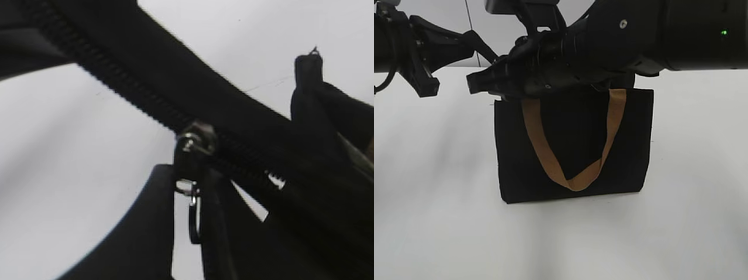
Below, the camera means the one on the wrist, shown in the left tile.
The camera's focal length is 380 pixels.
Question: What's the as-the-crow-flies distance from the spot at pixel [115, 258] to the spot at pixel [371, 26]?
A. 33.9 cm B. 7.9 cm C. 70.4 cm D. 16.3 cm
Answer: A.

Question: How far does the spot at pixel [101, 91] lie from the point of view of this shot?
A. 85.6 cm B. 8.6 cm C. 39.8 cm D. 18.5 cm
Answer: C.

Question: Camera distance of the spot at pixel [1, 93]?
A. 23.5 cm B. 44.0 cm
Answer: B.

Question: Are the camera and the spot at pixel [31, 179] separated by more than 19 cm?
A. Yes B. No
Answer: A.

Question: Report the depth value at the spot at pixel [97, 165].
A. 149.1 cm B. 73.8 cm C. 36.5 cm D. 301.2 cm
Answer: C.

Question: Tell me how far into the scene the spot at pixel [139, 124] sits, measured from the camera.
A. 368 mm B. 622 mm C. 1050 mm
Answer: A.

